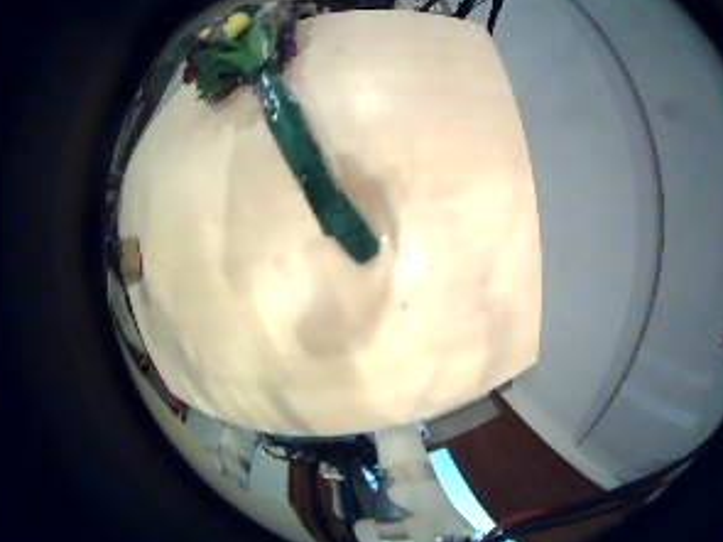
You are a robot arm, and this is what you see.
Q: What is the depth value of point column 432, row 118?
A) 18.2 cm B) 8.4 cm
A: A)
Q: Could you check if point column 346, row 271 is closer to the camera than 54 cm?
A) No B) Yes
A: B)
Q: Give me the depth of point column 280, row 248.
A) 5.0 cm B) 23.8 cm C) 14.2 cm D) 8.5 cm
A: B)
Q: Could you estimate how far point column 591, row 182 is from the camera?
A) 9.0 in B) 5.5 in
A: A)
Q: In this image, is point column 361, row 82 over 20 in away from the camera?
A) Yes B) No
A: B)
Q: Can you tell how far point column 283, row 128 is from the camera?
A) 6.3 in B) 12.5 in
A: A)
